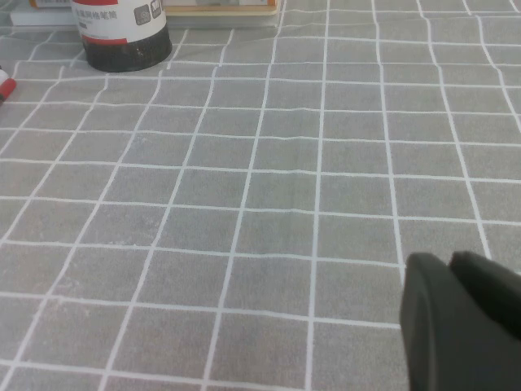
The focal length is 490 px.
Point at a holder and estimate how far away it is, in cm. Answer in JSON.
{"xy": [120, 33], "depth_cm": 44.2}
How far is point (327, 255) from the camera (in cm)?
28.7
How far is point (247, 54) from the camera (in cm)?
47.9
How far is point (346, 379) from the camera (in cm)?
23.2
